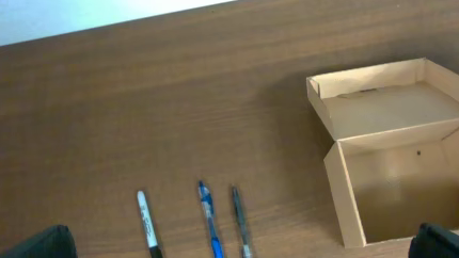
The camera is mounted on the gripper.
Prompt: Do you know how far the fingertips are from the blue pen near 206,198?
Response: 44.8 centimeters

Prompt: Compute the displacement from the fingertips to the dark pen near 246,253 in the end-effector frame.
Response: Left by 0.5 centimeters / down by 32.1 centimeters / forward by 29.4 centimeters

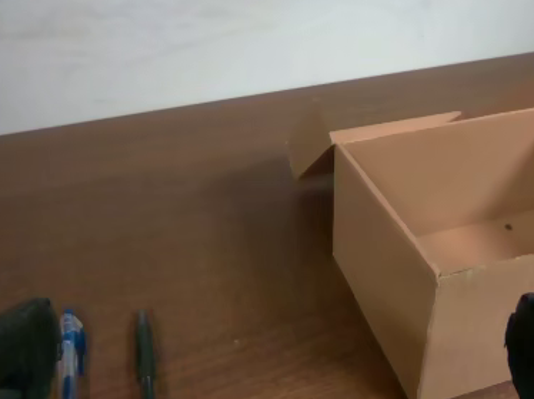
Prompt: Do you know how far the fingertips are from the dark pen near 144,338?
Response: 23.8 centimeters

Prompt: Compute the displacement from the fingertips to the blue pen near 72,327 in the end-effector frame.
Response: Left by 14.6 centimeters / down by 16.4 centimeters / forward by 15.3 centimeters

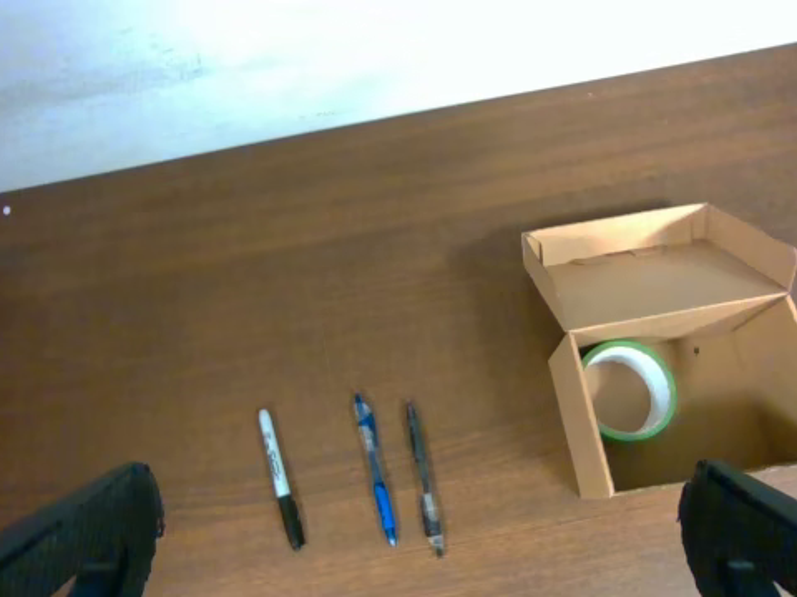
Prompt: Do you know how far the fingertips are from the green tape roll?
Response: 43.8 centimeters

